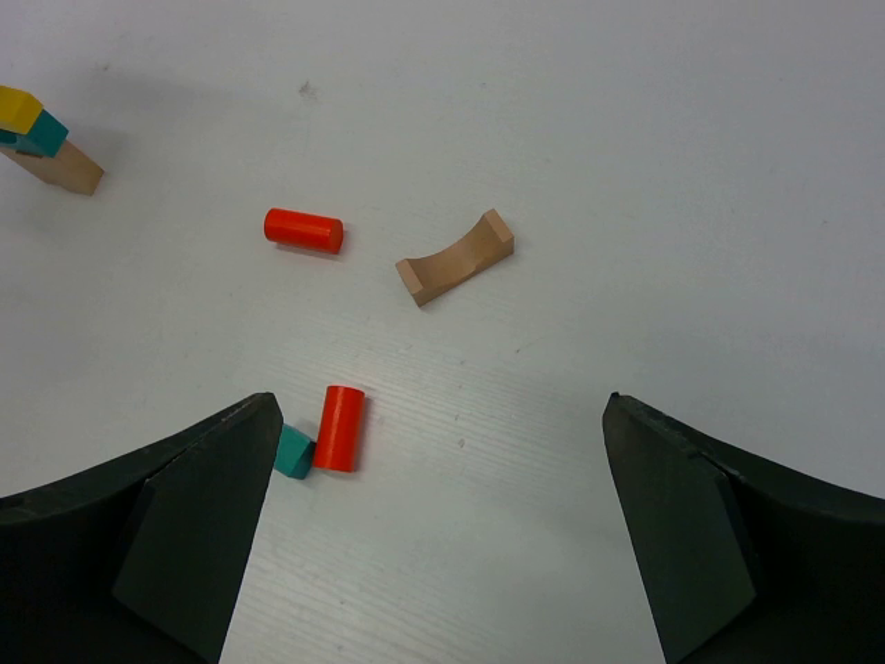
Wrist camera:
**On the screen, to get to the red cylinder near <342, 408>, which vertical direction does the started wood block tower need to take?**
Down

**If the robot picked up the red cylinder, would it need to carry it left or right to reach the started wood block tower?**
Left

**How do I get the started wood block tower near <35, 141> to the location of the small teal block near <296, 448>? Answer in camera directions: left/right, up/down, forward/back. Report lengths in centimetres. Round it.**
19 centimetres right, 20 centimetres down, 5 centimetres back

**Looking at this image, is the red cylinder narrow enough for a gripper whose fingers open to 1 centimetre? Write 1 for yes and 0 for no.**
0

